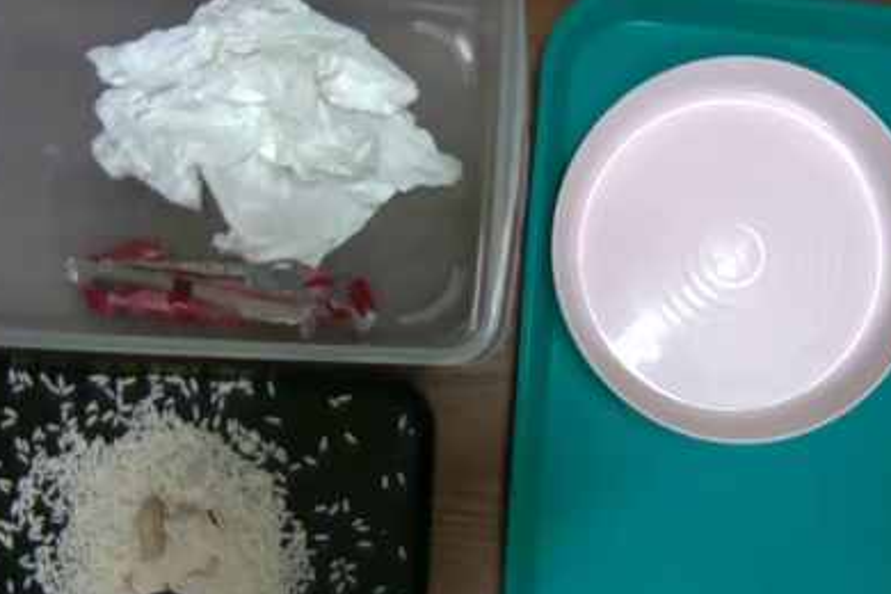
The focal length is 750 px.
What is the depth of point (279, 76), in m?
0.327
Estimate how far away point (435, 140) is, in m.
0.363
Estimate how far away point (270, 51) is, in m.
0.326
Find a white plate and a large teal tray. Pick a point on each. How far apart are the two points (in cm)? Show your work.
White plate: pixel (743, 215), depth ≈ 37.7 cm
Large teal tray: pixel (727, 570), depth ≈ 38.2 cm
Gap in the image plane ≈ 18.1 cm
Depth gap = 38.2 - 37.7 = 0.5 cm
Distance = sqrt(gap in the image plane^2 + depth gap^2) = sqrt(18.1^2 + 0.5^2) = 18.1 cm
